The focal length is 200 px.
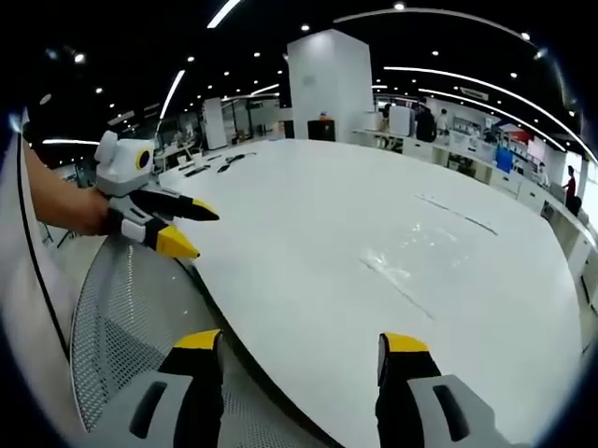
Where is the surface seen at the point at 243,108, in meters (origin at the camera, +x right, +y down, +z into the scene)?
(-1.862, -4.293, 5.259)

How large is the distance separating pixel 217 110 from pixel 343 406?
699.9cm

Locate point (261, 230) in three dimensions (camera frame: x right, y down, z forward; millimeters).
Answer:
(-82, -19, 409)

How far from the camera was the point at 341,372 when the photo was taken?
17.3 centimetres

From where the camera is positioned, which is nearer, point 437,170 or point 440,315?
point 440,315

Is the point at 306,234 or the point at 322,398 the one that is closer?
the point at 322,398

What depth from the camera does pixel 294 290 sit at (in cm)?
27.5

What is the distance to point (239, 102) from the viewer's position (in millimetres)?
5092

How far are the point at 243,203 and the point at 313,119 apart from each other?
279.5 cm

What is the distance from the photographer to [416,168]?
76.9 cm

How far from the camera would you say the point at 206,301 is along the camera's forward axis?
26.6cm

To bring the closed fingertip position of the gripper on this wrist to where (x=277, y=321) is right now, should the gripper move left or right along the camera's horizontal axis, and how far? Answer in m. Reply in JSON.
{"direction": "left", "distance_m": 0.041}

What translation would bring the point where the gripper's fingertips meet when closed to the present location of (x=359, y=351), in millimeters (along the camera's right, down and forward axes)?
(56, 72, 64)

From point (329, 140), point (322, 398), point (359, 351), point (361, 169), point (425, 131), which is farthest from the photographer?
point (329, 140)

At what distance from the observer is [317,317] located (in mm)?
235

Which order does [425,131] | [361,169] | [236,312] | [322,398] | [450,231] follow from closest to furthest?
[322,398]
[236,312]
[450,231]
[361,169]
[425,131]

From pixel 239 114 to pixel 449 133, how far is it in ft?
19.72

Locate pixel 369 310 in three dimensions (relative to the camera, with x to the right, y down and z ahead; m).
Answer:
(0.091, 0.094, 0.237)

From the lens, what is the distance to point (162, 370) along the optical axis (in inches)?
2.07

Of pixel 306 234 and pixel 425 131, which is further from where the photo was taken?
pixel 425 131

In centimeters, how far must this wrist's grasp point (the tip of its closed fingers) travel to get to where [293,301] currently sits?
13.6

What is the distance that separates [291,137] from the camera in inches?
124.38

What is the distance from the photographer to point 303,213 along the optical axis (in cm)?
45.9

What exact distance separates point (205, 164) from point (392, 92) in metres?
6.34

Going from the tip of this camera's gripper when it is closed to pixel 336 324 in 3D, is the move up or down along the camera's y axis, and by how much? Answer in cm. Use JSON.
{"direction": "down", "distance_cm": 5.0}

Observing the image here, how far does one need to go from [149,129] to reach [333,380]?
704.1 centimetres

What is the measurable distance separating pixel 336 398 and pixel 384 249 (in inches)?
10.17
